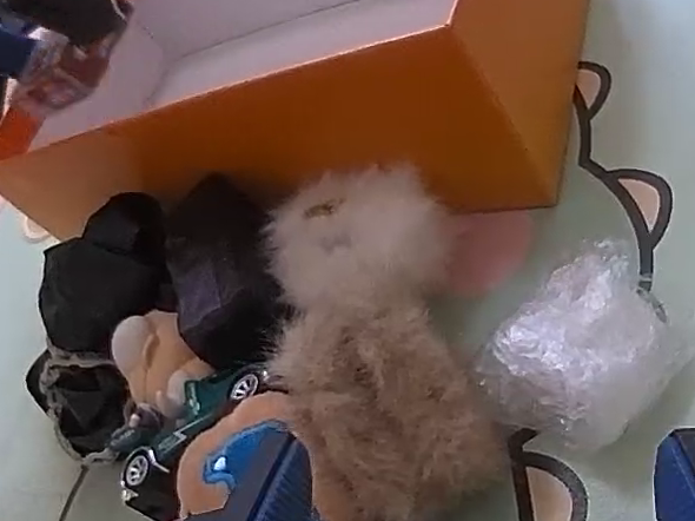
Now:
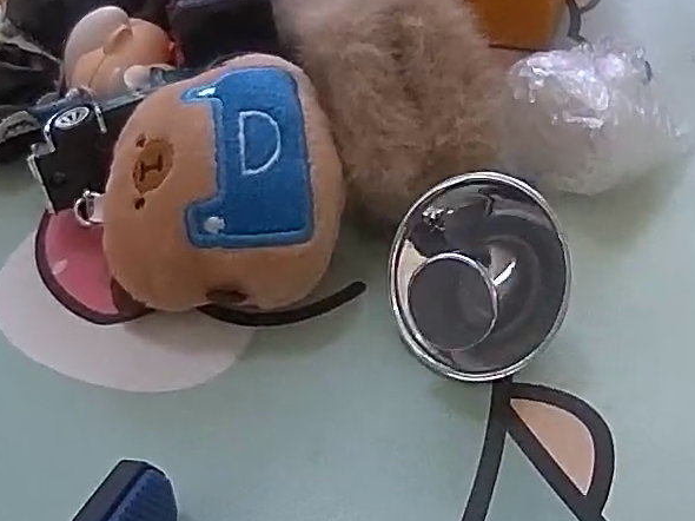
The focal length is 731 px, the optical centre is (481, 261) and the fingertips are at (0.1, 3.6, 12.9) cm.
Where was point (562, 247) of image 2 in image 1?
out of view
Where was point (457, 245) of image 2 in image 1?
out of view
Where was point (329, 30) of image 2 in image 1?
[296, 377]
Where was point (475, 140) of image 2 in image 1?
[456, 465]
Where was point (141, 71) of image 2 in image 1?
[179, 383]
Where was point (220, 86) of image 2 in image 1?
[230, 455]
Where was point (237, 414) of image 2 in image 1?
out of view
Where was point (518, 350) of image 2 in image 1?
out of view
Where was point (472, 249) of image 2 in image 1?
out of view
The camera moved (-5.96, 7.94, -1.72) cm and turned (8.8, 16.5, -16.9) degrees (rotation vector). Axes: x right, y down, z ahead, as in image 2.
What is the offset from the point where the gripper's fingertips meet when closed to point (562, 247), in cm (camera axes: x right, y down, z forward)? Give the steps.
Match in image 1: out of view, so can't triangulate
Depth ~ 13.0 cm
Right of the camera = (x - centre x) * depth / focal length = (562 - 481) * 13.0 / 731 = 1.4 cm
Down from the camera = (y - centre y) * depth / focal length = (247 - 261) * 13.0 / 731 = -0.2 cm
Offset = (right, down, depth) - fingertips = (1.4, -0.2, 13.0) - (0.1, 3.6, 12.9) = (1.3, -3.8, 0.1) cm
Would closing now pinch that exact spot? no
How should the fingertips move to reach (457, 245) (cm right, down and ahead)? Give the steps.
Match in image 1: out of view, so can't triangulate
Depth ~ 13.0 cm
Right of the camera = (x - centre x) * depth / focal length = (457 - 481) * 13.0 / 731 = -0.4 cm
Down from the camera = (y - centre y) * depth / focal length = (245 - 261) * 13.0 / 731 = -0.3 cm
Offset = (right, down, depth) - fingertips = (-0.4, -0.3, 13.0) - (0.1, 3.6, 12.9) = (-0.5, -3.9, 0.1) cm
Would closing now pinch that exact spot? no
